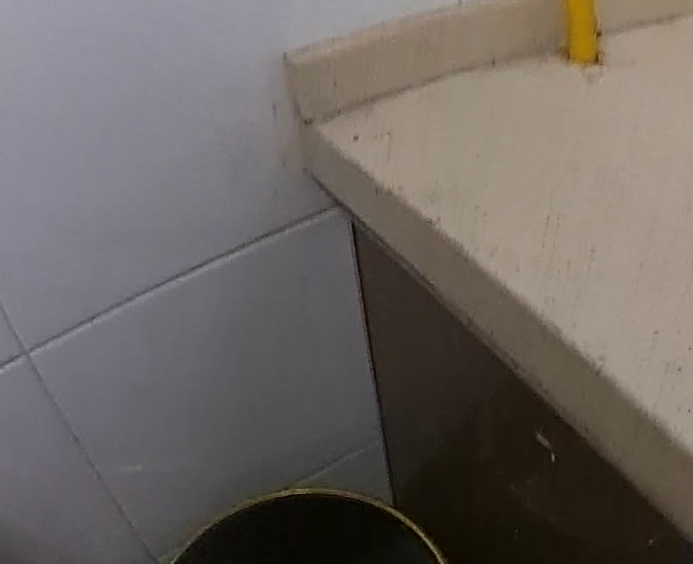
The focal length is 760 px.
Operator: please estimate depth for the surface at column 146, row 241
Report lengths in millimetres. No need to be exact. Answer in a sentence.
Robot: It's roughly 445 mm from the lens.
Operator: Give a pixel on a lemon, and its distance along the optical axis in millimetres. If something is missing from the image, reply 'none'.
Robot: none
Operator: Distance of the surface at column 431, row 380 from camera < 300 mm?
Robot: No.
